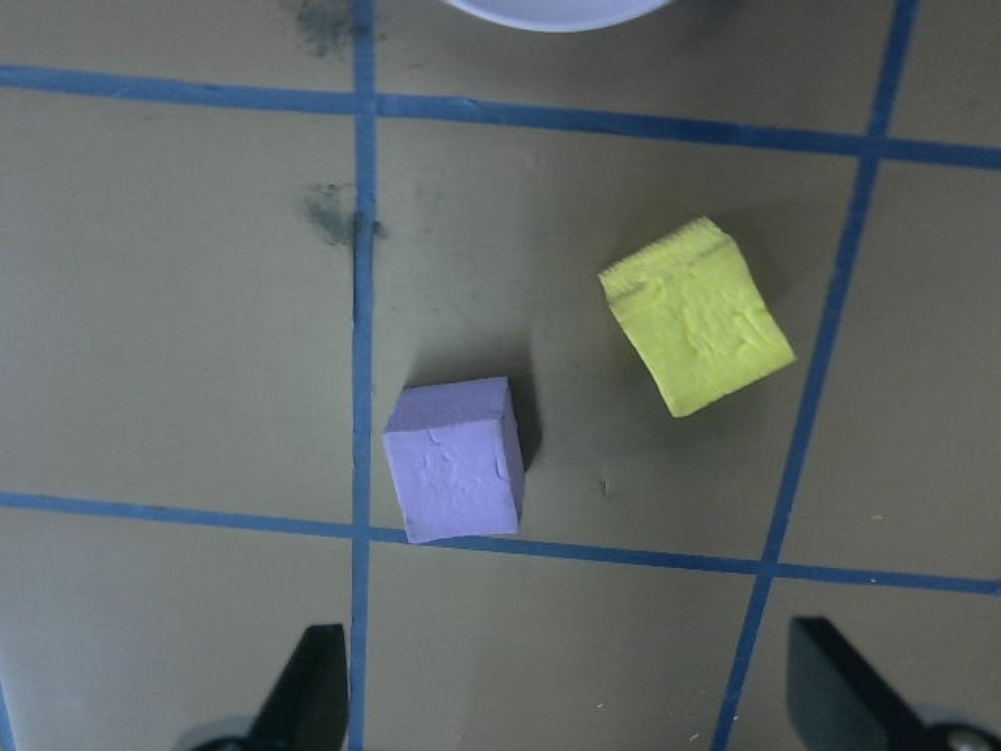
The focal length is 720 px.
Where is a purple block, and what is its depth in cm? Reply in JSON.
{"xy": [449, 437], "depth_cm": 33.6}
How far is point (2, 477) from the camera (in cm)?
41.7
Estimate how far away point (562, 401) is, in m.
0.392
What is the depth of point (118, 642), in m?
0.459
